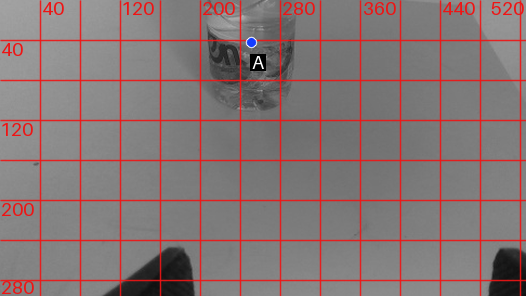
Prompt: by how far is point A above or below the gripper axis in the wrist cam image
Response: 1.0 in up

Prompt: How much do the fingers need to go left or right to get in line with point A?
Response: 2.1 in left

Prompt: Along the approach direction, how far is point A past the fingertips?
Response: 9.6 in

